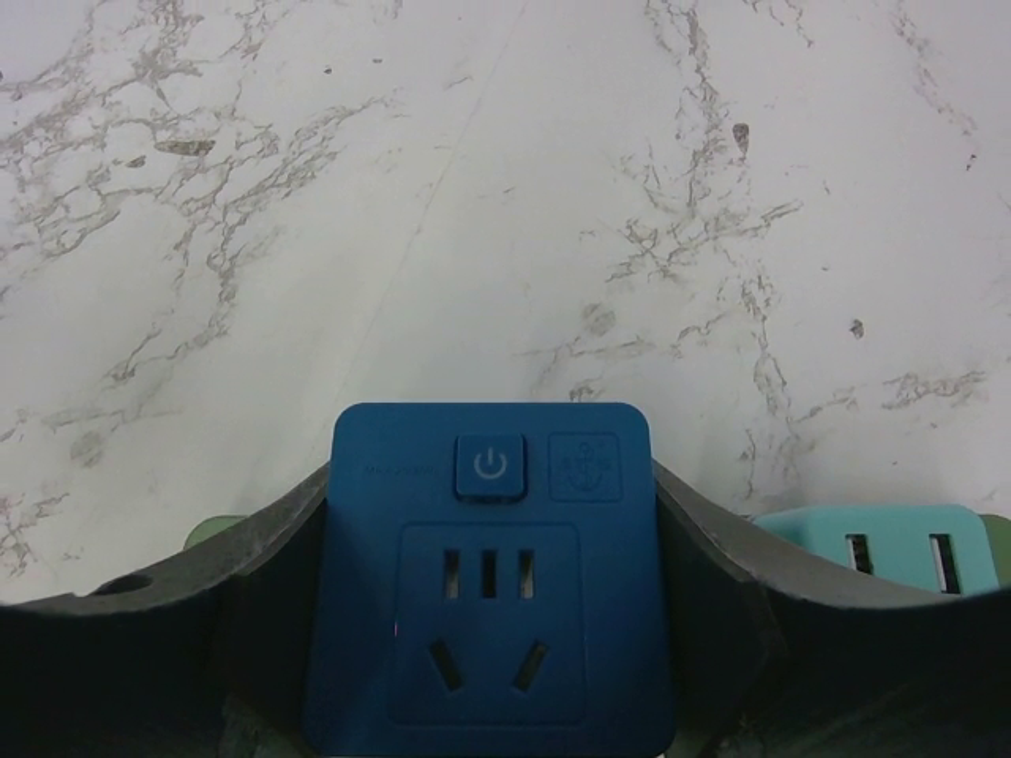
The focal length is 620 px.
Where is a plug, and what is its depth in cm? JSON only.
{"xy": [493, 607], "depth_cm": 10.1}
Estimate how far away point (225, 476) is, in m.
0.220
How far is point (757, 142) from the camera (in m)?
0.259
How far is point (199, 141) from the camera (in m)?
0.268
